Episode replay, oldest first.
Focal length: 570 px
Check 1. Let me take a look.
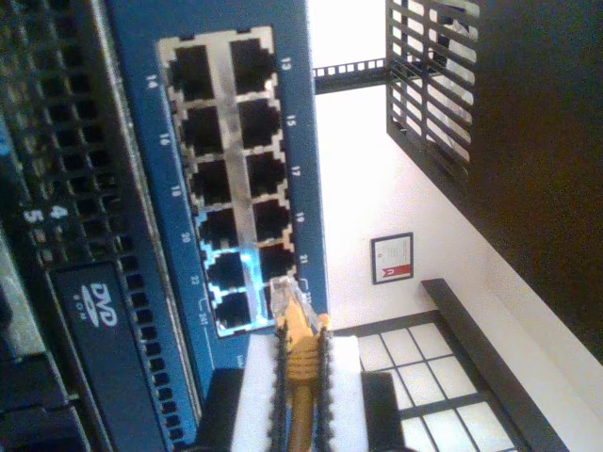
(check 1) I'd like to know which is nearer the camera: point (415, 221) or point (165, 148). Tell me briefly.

Checking point (415, 221) against point (165, 148), the one with less depth is point (165, 148).

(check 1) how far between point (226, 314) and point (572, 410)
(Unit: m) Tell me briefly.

A string stretched from point (226, 314) to point (572, 410) would measure 3.9 m.

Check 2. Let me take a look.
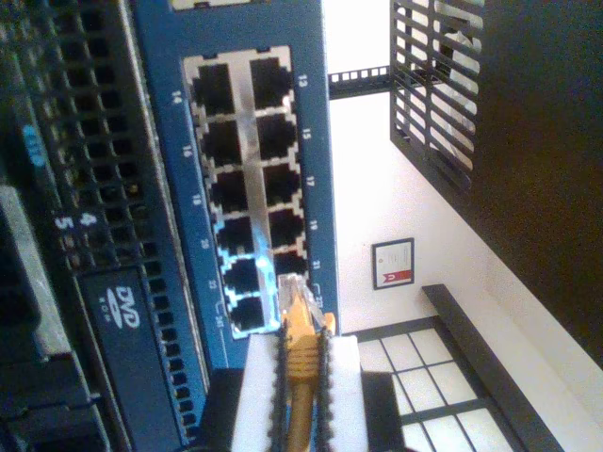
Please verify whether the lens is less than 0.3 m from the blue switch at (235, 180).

Yes.

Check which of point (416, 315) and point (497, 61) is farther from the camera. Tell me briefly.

Of point (416, 315) and point (497, 61), the camera is farther from point (416, 315).

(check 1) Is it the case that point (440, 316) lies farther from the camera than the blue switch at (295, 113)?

Yes.

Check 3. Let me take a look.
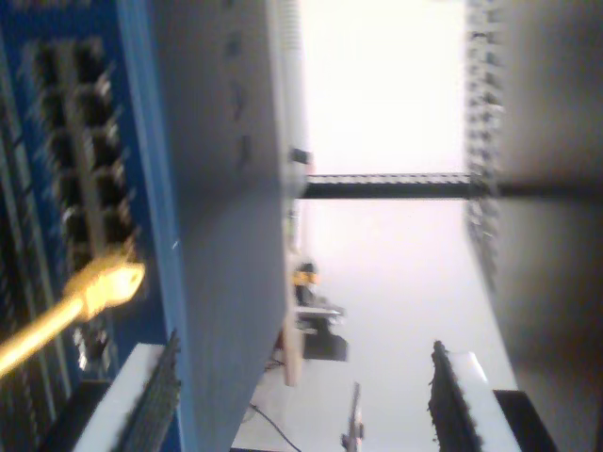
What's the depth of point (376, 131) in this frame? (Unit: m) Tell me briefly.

Along the camera's viewing axis, point (376, 131) is 0.9 m out.

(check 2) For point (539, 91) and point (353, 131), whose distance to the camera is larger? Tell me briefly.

Seen from the camera, of point (539, 91) and point (353, 131) the further one is point (353, 131).

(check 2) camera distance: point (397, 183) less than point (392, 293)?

Yes.

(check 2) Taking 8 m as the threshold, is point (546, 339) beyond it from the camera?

No.

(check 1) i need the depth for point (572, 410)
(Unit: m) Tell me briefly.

Looking through the camera, point (572, 410) is about 3.5 m away.

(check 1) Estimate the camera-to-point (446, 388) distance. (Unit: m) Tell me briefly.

The camera is separated from point (446, 388) by 3.9 m.

